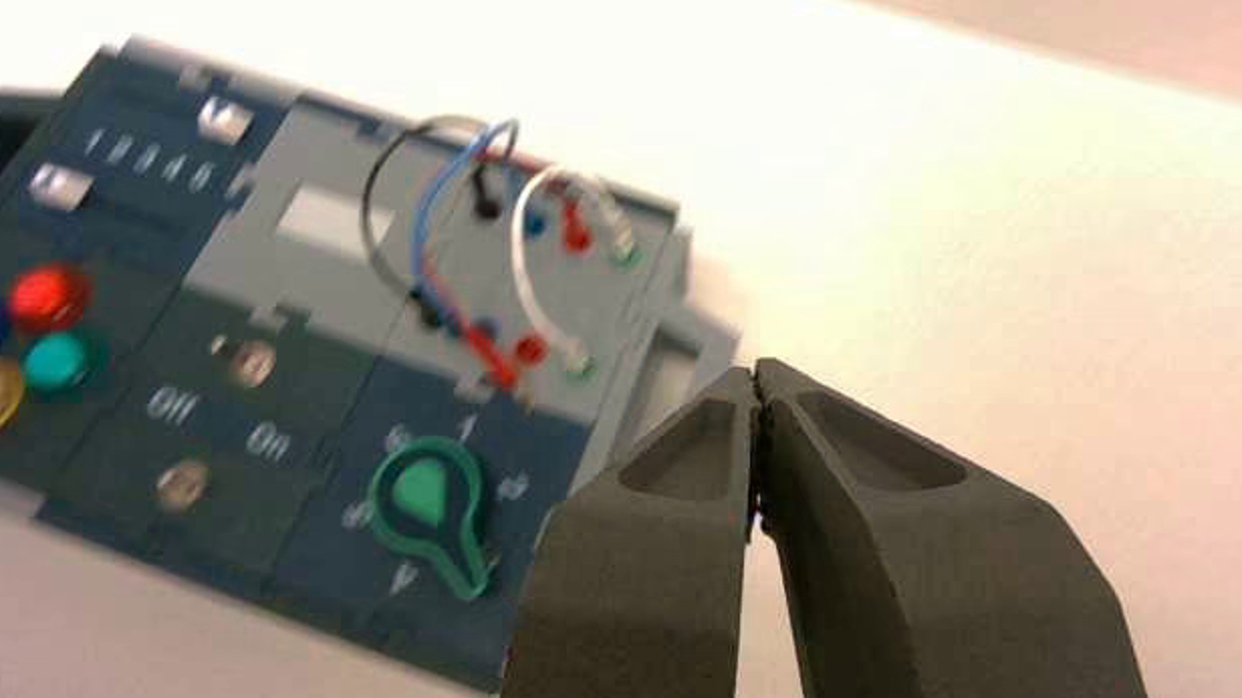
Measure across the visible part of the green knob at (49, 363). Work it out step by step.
Physical size ≈ 2.7 cm
Endpoints: (23, 363), (89, 363)
Size in the image = 89 - 23 = 66 px
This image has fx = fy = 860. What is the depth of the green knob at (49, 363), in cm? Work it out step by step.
Depth = focal length · physical size / size in the image = 860 · 2.7 / 66 = 35.2 cm
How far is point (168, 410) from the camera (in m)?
0.361
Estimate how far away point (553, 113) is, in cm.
51.2
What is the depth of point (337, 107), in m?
0.426
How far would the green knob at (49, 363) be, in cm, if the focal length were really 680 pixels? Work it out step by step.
Depth = focal length · physical size / size in the image = 680 · 2.7 / 66 = 27.8 cm
